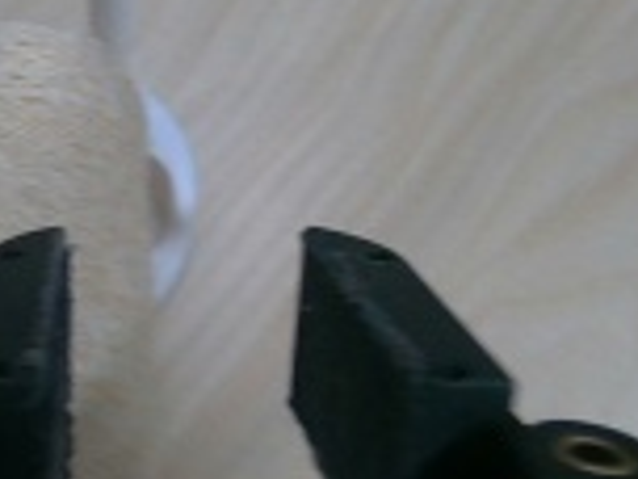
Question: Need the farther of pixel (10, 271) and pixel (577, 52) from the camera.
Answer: pixel (577, 52)

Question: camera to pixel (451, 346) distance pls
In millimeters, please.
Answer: 86 millimetres

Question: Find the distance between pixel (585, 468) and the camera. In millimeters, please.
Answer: 76 millimetres

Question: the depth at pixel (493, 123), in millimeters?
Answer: 227 millimetres

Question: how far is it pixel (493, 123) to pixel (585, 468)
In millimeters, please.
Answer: 158 millimetres

